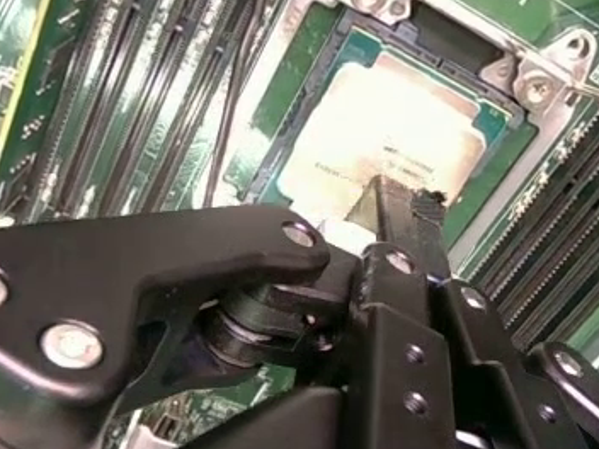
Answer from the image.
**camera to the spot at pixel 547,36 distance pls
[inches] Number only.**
6.2

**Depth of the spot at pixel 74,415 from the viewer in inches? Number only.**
2.6

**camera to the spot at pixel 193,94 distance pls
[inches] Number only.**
6.6

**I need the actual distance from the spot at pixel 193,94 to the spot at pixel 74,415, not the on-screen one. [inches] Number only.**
4.5

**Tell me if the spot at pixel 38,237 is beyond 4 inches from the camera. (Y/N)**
N

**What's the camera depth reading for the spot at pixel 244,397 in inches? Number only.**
8.7

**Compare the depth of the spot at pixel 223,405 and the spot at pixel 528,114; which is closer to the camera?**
spot at pixel 528,114

